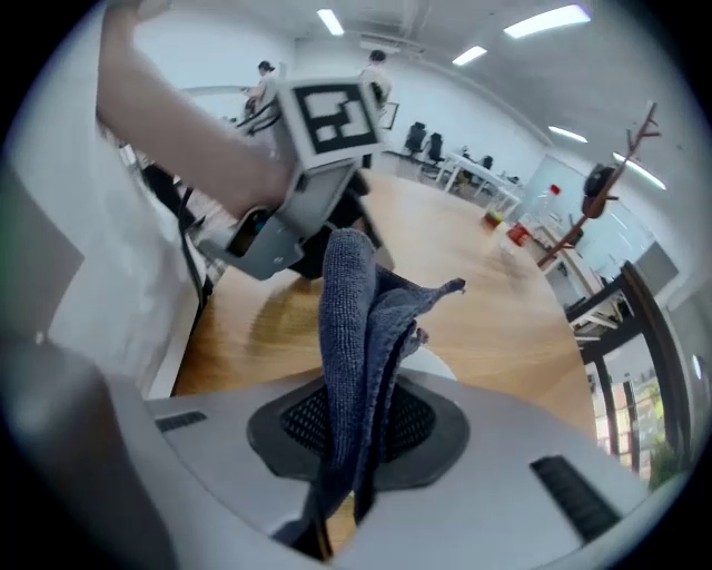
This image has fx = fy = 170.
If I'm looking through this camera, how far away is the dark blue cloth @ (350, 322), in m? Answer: The depth is 0.078 m.
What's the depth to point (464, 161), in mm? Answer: Looks like 2393 mm.
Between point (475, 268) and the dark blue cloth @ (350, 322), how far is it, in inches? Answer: They're about 12.6 in apart.
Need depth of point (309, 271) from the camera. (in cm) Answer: It's 18.3 cm away.
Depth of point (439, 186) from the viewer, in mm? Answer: About 3201 mm.
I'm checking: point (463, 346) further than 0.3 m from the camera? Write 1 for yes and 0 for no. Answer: 0
